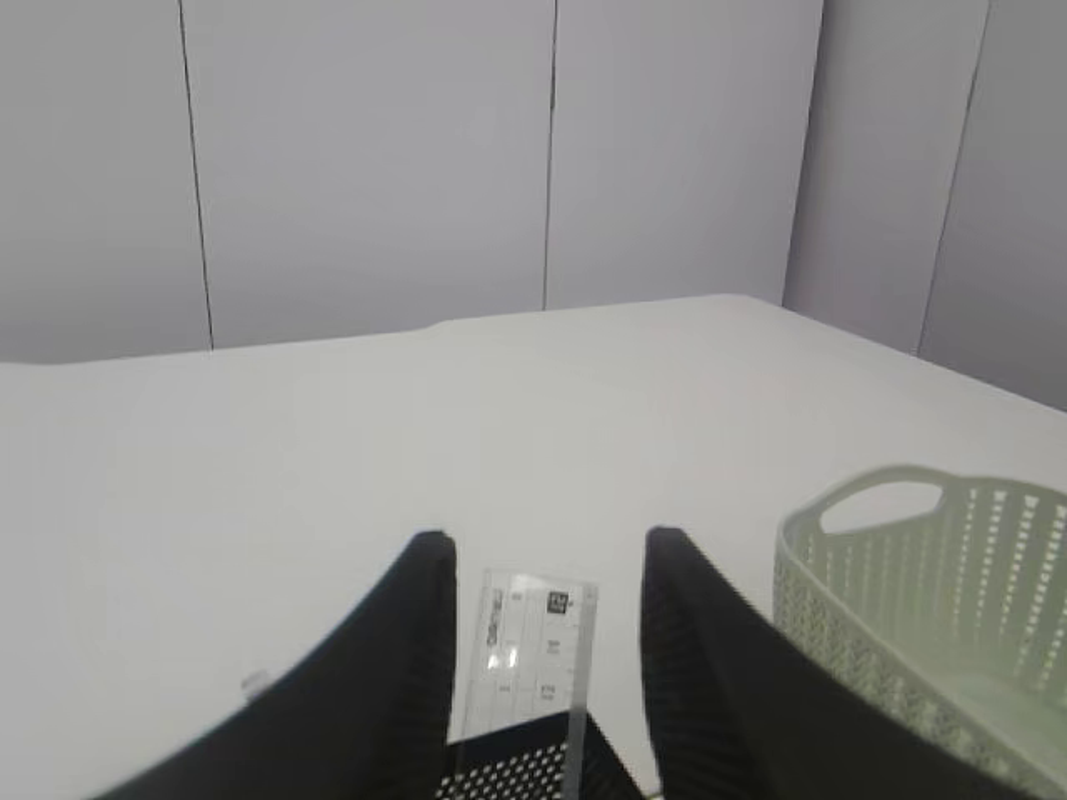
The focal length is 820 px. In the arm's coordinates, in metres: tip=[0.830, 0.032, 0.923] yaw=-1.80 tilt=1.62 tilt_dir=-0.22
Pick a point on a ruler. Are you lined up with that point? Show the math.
Ruler: pixel (532, 659)
Going straight down, the gripper lands: below the picture
Error right in the picture ≈ 0.001 m
Error up in the picture ≈ 0.057 m
Picture right, in the arm's axes = (cos(yaw), sin(yaw)) = (cos(-1.80), sin(-1.80)) = (-0.227, -0.974)
Picture up, in the arm's axes = (-sin(yaw), cos(yaw)) = (0.974, -0.227)
Move = error right × picture right + error up × picture up = 0.001 × (-0.227, -0.974) + 0.057 × (0.974, -0.227) = (0.055, -0.014) m
Target = tip + move = (0.830, 0.032) + (0.055, -0.014) = (0.885, 0.018) m
Distance to move = √(0.055² + (-0.014)²) = 0.057 m
Lined up (within 0.02 m)? 0.057 ≥ 0.02, so no
